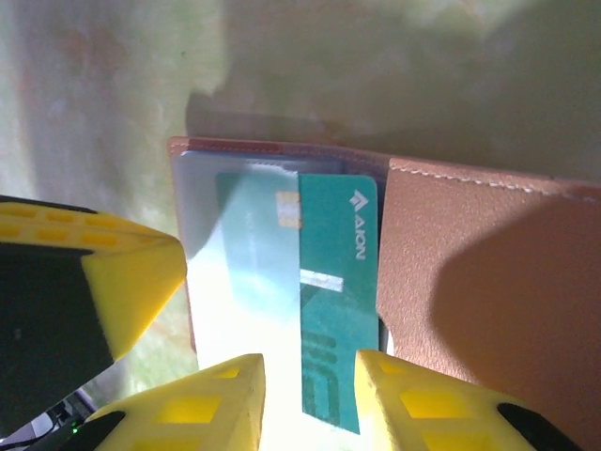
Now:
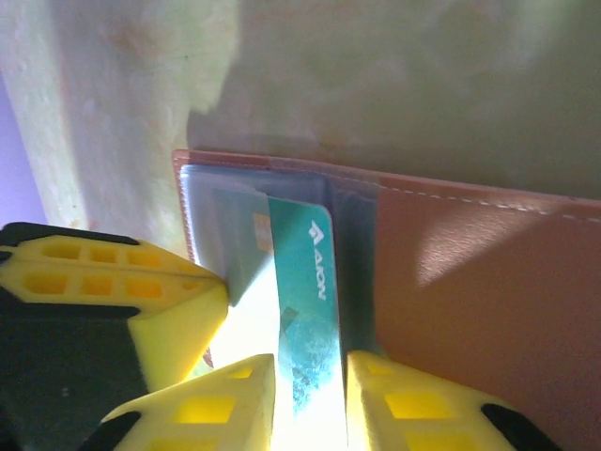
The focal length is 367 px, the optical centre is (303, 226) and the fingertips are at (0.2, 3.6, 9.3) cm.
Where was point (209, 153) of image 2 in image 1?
[213, 140]
